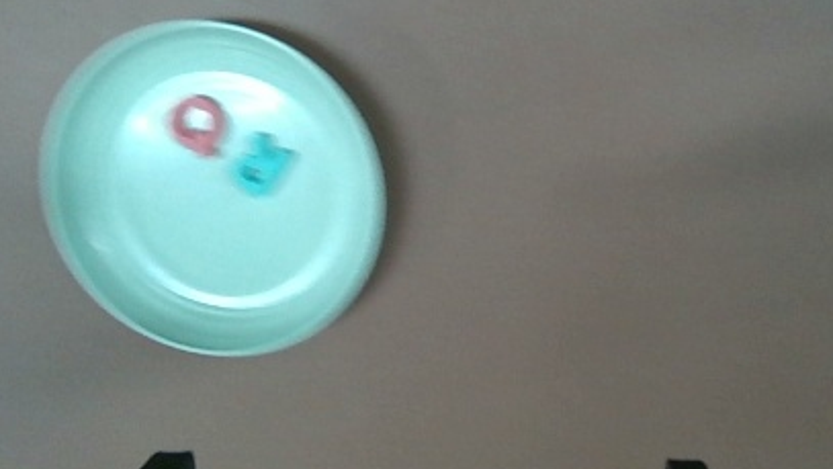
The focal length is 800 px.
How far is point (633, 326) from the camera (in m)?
0.492
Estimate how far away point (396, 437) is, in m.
0.516
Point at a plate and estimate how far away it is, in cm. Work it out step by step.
Position in the image: (213, 177)
Edges: (41, 188), (383, 188)
Apparent size = 383 - 41 = 342 px
Physical size ≈ 20.3 cm
Distance from the camera = focal length · physical size / apparent size = 800 · 20.3 / 342 = 47.5 cm
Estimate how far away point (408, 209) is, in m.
0.481
